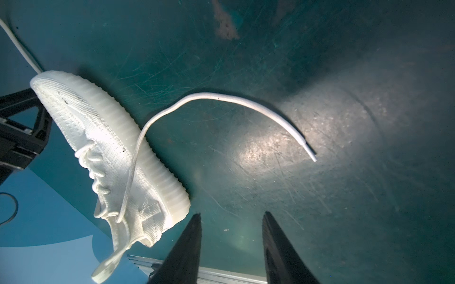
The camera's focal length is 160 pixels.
Lining my fingers up with the sneaker @ (103, 137) takes a sideways move of 14.5 centimetres left.
The approach-axis offset between the TCP and the sneaker @ (103, 137) is 10.2 centimetres.
